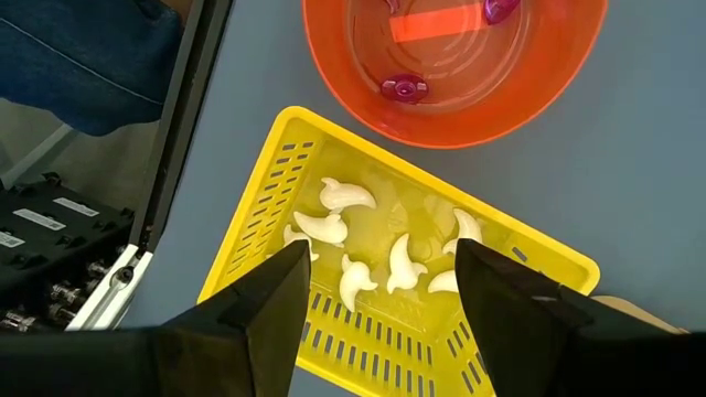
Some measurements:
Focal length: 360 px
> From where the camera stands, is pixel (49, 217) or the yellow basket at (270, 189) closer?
the yellow basket at (270, 189)
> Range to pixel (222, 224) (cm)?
22.1 cm
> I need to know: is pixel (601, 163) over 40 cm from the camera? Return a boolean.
false
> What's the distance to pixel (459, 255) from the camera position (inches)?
4.2 in
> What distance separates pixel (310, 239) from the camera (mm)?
216 mm
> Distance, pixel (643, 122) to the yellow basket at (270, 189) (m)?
0.194 m
